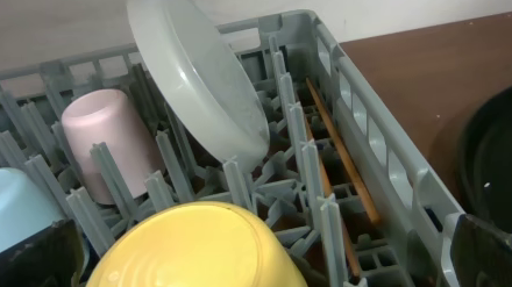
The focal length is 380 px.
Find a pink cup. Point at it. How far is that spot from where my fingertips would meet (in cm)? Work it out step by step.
Where the fingertips would meet: at (265, 237), depth ≈ 9.5 cm
Pink cup: at (101, 120), depth ≈ 30.0 cm
Forward = object depth - fingertip depth = 30.0 - 9.5 = 20.5 cm
Right of the fingertips ≈ -13.3 cm
Down from the fingertips ≈ -2.1 cm
Total distance = √(forward² + right² + down²) = √(20.5² + (-13.3)² + (-2.1)²) = 24.5 cm
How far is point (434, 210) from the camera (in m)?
0.198
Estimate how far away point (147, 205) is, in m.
0.334
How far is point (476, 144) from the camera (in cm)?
34.7
